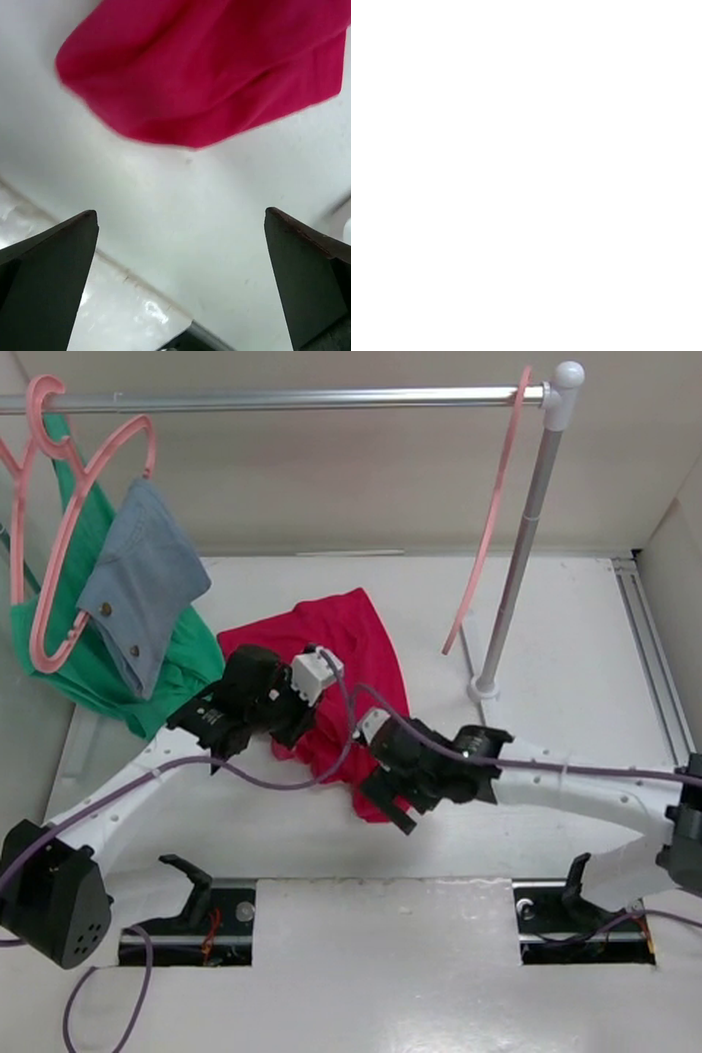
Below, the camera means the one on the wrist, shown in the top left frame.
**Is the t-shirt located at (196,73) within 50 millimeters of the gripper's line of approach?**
yep

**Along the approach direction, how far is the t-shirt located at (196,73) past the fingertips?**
8.2 centimeters

